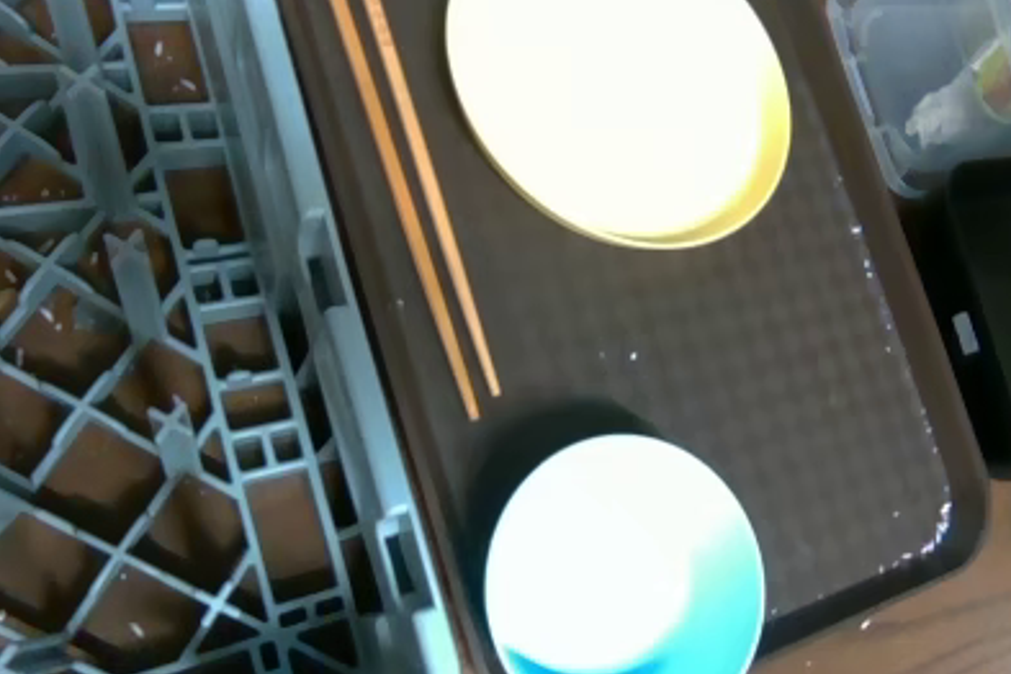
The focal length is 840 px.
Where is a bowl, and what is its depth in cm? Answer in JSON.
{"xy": [626, 572], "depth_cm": 36.9}
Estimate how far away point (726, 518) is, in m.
0.351
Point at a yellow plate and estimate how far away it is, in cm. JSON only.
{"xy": [618, 81], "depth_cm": 42.4}
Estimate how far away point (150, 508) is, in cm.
29.9
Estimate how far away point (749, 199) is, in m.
0.431
